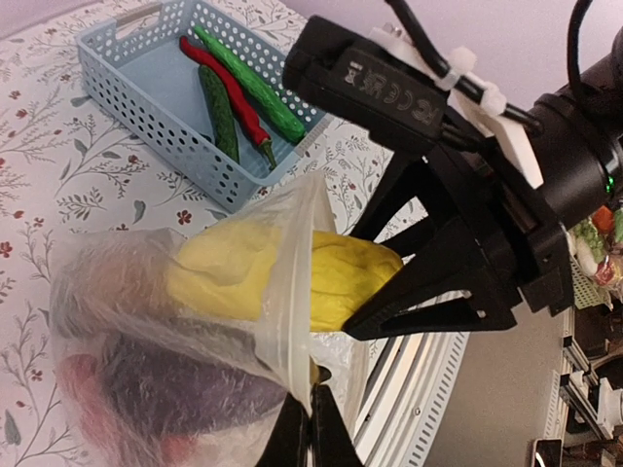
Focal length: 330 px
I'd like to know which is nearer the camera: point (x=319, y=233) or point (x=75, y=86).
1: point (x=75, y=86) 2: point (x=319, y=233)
2: point (x=319, y=233)
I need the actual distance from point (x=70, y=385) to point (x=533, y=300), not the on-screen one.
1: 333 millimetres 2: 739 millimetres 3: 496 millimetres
1: 333 millimetres
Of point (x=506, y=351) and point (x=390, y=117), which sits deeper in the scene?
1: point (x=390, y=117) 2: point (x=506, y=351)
2: point (x=506, y=351)
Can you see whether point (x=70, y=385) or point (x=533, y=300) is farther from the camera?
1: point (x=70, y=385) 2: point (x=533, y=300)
1: point (x=70, y=385)
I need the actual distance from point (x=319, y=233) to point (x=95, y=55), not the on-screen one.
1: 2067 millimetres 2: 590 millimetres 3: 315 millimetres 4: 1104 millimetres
3: 315 millimetres
